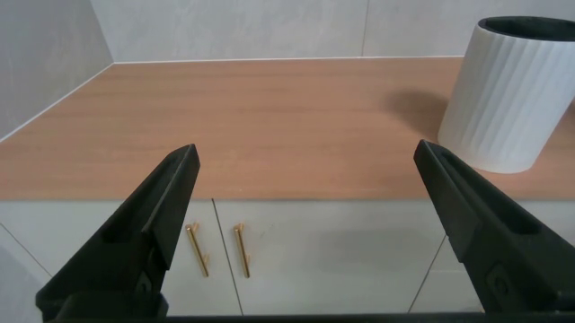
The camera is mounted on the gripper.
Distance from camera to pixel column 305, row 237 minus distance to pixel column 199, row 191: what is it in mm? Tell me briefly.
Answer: Roughly 78 mm farther from the camera.
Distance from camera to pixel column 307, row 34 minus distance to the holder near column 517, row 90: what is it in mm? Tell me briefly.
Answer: Roughly 480 mm farther from the camera.
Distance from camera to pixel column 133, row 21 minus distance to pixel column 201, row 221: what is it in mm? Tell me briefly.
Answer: Roughly 353 mm farther from the camera.
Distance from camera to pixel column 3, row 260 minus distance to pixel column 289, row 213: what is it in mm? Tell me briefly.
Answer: Roughly 96 mm farther from the camera.
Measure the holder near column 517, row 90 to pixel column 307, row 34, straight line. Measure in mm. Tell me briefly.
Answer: Around 607 mm.
